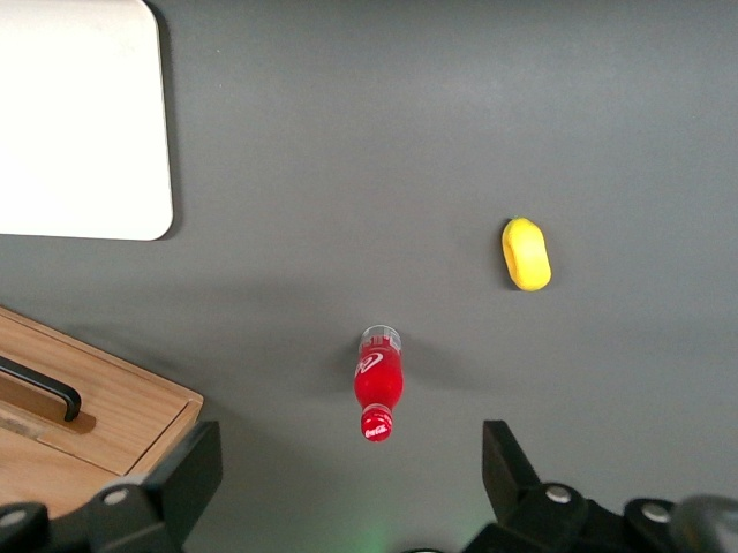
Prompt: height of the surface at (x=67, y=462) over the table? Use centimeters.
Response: 17.0

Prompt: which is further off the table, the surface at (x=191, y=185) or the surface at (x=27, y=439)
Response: surface at (x=27, y=439)

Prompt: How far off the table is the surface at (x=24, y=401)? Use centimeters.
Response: 12.5

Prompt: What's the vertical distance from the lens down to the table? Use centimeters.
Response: 53.1

